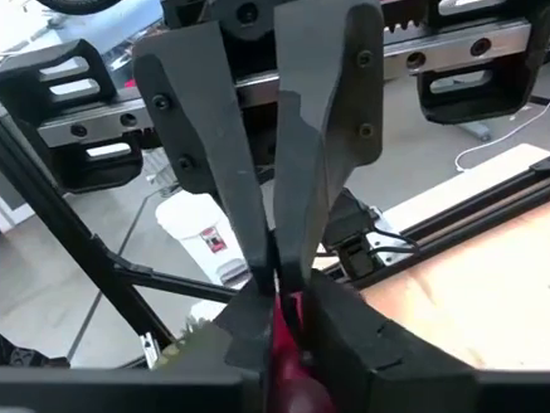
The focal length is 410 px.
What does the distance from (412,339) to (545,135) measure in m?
2.693

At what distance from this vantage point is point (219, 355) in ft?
0.199

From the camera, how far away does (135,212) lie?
14.636ft

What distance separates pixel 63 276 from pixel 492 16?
4452 mm

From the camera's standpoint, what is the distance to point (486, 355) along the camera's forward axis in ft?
1.588

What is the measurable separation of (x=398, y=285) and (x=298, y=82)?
0.585 m

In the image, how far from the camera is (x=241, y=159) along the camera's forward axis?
0.339ft

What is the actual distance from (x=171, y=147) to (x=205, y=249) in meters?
2.347

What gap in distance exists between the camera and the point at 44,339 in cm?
298.2

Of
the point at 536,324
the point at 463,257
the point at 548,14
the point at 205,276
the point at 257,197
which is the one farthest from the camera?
the point at 205,276

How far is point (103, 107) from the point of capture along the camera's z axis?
0.149 m

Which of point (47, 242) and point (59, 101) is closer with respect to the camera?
point (59, 101)

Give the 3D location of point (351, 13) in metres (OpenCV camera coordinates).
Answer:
(0.020, -0.052, 0.113)

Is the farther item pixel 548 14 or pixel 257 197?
pixel 548 14

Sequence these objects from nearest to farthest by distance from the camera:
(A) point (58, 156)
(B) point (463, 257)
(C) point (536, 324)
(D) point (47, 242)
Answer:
(A) point (58, 156) → (C) point (536, 324) → (B) point (463, 257) → (D) point (47, 242)

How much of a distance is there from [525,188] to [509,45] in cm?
63.1

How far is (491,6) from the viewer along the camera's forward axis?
0.138 m

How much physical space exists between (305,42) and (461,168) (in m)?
2.552

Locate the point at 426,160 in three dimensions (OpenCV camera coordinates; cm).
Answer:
(96.4, -29.5, 270.4)

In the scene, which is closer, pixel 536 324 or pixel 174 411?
pixel 174 411

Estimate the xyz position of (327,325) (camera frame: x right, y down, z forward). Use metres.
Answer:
(0.010, 0.022, 0.077)

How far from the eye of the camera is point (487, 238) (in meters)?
0.643

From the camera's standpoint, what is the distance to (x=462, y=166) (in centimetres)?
242.4
